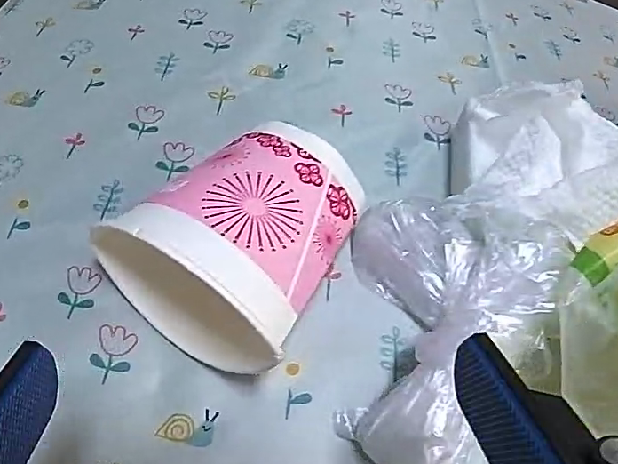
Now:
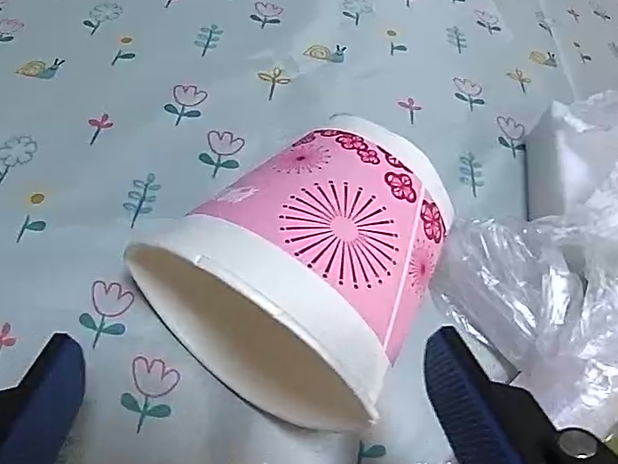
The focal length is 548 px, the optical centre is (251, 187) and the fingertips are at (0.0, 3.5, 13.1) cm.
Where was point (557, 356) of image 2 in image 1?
[457, 312]
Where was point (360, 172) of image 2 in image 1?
[273, 163]
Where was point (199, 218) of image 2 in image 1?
[145, 206]
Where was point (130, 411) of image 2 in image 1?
[97, 367]
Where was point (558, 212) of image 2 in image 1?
[463, 191]
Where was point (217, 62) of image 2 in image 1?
[174, 85]
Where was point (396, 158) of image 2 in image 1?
[307, 152]
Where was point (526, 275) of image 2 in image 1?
[433, 245]
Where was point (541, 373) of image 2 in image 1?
[443, 327]
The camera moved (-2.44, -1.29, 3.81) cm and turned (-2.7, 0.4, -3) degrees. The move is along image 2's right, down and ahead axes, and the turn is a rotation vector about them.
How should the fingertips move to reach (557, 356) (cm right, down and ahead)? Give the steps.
Same point in image 1: (457, 312)
Lens distortion: too large to triangulate
Depth by eye ≈ 13.7 cm
Right of the camera ≈ 9.0 cm
Down from the camera ≈ 5.0 cm
From the fingertips = (right, down, depth) − fingertips = (9.0, 5.0, 13.7) − (0.0, 3.5, 13.1) = (9.0, 1.5, 0.6) cm
Between the fingers? no
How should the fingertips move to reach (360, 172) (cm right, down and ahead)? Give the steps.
Same point in image 1: (273, 163)
Lens distortion: small
With the camera's turn undone = (273, 163) rotated by (2.7, -0.4, 3) degrees = (271, 138)
Disparity in x = 271 − 360 = -89 px
Pixels from centre = 271 − 251 = 20 px
Depth = (focal length × move right − pixels from centre × move ahead) / disparity = (548 × (-2.44) − 20 × 3.81) / (-89) = (-1337.12 − 76.2) / (-89) = -1413.32 / (-89) = 15.9 cm
Right of the camera = (x − centre x) × depth / focal length = (360 − 251) × 15.9 / 548 = 3.2 cm
Down from the camera = (y − centre y) × depth / focal length = (172 − 187) × 15.9 / 548 = -0.4 cm
From the fingertips = (right, down, depth) − fingertips = (3.2, -0.4, 15.9) − (0.0, 3.5, 13.1) = (3.2, -3.9, 2.8) cm
Between the fingers? no
